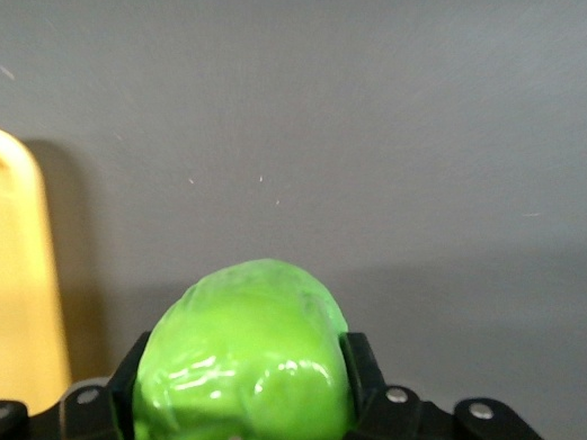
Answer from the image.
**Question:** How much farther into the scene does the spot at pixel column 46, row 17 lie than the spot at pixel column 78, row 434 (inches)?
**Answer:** Roughly 6.7 inches.

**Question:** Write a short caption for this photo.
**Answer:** Glossy green object between black gripper jaws

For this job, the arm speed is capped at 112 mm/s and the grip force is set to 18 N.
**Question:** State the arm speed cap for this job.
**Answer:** The arm speed is capped at 112 mm/s.

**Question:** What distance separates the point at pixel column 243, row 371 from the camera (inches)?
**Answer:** Roughly 4.7 inches.

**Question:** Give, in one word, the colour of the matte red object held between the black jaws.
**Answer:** Green

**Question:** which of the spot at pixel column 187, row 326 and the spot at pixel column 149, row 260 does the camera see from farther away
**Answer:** The spot at pixel column 149, row 260.

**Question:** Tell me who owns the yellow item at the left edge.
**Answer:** I can't tell from the photo who owns the yellow item.

